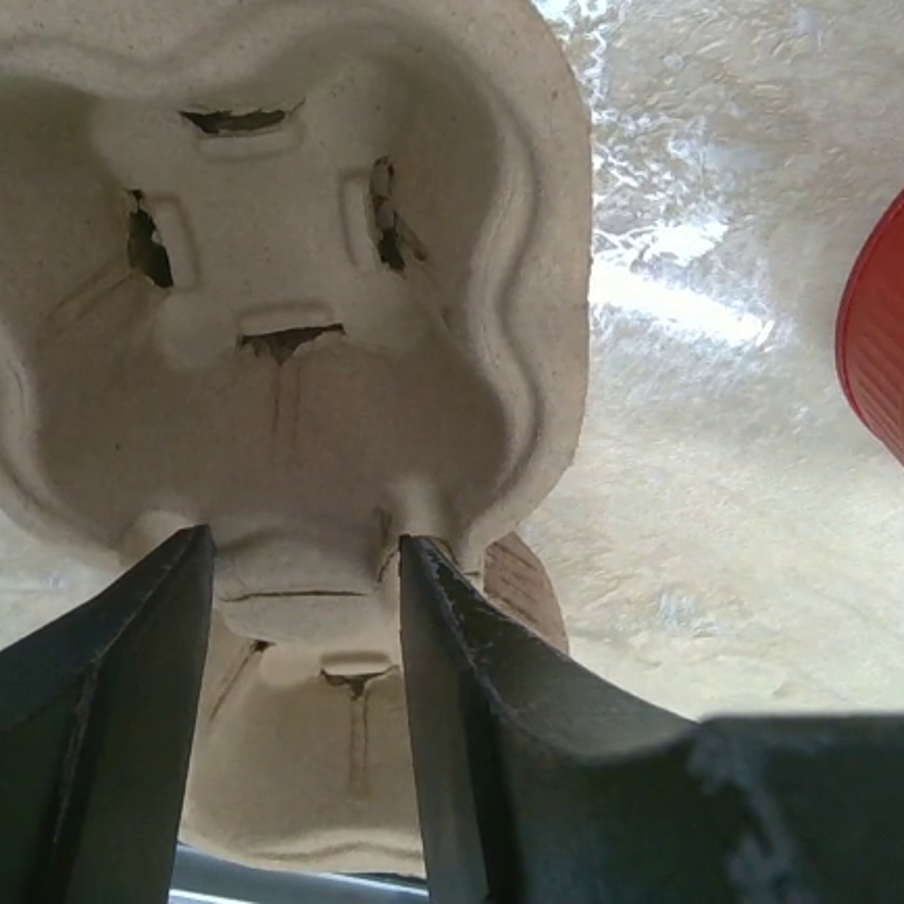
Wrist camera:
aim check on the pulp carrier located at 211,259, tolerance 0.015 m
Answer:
No
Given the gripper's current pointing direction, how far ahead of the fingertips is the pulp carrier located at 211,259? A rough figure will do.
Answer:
Approx. 0.05 m
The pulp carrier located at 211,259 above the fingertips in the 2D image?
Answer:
Yes
